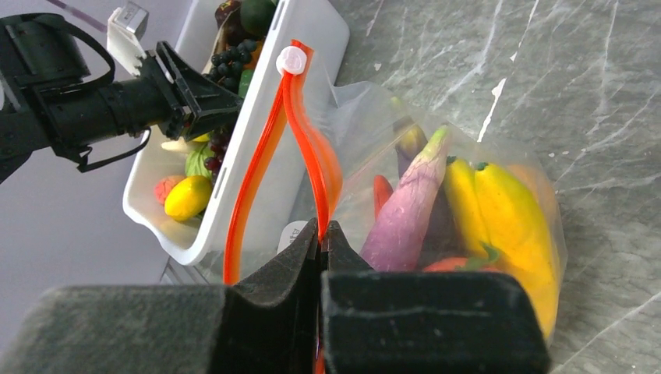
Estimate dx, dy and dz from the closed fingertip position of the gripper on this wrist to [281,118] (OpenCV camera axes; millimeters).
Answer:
(-24, -55, 35)

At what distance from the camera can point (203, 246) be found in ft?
1.242

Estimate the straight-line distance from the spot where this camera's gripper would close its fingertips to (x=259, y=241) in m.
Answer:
0.339

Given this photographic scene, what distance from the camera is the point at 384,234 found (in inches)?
8.82

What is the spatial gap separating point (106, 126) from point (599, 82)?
48.1 cm

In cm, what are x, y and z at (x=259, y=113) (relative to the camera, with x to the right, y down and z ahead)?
(-9.1, -8.5, 40.1)

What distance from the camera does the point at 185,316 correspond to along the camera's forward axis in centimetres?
3.3

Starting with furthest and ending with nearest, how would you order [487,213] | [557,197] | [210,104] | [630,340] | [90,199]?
[90,199] → [210,104] → [557,197] → [630,340] → [487,213]

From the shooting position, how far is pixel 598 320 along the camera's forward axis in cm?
26.0

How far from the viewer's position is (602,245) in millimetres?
269

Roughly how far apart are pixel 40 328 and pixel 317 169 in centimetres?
12.0

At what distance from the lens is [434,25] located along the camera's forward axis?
16.98 inches

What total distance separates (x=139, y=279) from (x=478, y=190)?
0.719 meters

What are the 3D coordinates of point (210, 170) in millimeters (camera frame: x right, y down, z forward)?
(-186, -22, 495)

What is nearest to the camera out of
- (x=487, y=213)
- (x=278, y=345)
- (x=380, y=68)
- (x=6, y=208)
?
(x=278, y=345)

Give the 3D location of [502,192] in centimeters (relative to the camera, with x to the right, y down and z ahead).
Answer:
(10.7, 0.5, 21.7)

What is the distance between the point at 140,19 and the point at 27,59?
12.3 cm

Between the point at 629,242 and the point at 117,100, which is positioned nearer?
the point at 629,242

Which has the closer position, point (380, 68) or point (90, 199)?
point (380, 68)

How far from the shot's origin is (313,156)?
0.490 ft

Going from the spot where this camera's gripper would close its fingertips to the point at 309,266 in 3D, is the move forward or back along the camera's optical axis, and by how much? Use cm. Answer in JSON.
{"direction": "back", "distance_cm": 5.3}

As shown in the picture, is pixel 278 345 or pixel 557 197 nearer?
pixel 278 345

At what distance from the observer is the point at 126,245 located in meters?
0.662

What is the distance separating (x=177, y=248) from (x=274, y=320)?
415 millimetres

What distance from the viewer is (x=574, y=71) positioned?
314mm

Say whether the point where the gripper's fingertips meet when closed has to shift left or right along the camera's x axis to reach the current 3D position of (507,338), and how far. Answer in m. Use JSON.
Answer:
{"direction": "right", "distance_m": 0.022}

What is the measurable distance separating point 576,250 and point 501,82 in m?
0.182
